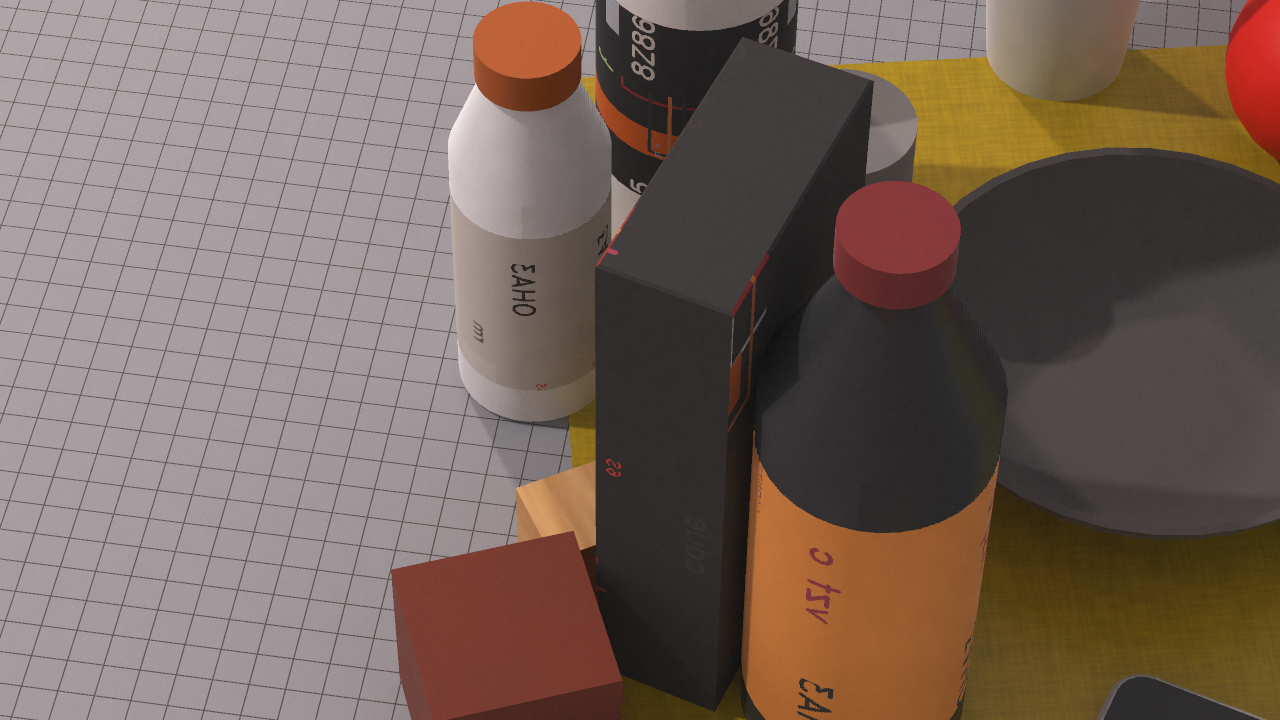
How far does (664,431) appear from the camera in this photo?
872 millimetres

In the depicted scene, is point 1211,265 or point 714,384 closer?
point 714,384

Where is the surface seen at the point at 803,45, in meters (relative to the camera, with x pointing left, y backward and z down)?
(-0.055, -1.132, -0.105)

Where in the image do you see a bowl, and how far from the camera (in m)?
[1133, 337], 1.044 m

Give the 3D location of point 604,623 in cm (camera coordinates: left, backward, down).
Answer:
(1.0, -95.1, 7.4)

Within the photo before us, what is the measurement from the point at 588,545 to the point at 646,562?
46 millimetres

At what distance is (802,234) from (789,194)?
16 mm

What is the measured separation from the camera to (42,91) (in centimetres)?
111.6

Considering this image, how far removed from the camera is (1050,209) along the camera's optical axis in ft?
3.450

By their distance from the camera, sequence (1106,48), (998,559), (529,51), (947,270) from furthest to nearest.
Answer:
(1106,48), (998,559), (529,51), (947,270)

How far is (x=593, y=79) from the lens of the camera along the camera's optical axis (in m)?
1.119

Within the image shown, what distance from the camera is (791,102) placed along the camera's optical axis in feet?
2.858

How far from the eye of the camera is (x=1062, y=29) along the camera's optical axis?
1.084 metres

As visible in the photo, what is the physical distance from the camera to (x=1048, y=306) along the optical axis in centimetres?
105.0

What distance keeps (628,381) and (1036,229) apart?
23.0cm

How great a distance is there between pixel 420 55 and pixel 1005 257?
215 millimetres

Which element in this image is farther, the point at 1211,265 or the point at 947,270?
the point at 1211,265

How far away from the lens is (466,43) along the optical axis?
1.131 metres
